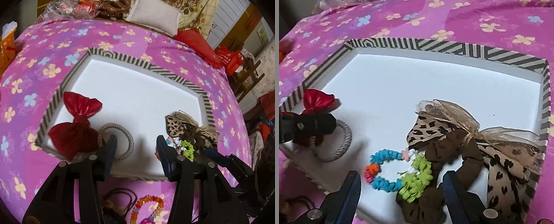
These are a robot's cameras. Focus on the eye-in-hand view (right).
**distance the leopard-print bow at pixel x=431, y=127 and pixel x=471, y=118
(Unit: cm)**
Best guess: 4.4 cm.

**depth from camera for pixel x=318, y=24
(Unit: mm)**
Around 635 mm.

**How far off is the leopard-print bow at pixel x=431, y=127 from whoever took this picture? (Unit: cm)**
Maybe 19.8 cm.

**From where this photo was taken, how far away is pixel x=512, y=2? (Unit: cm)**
Looks like 36.7 cm.

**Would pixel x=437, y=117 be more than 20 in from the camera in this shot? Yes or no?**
no

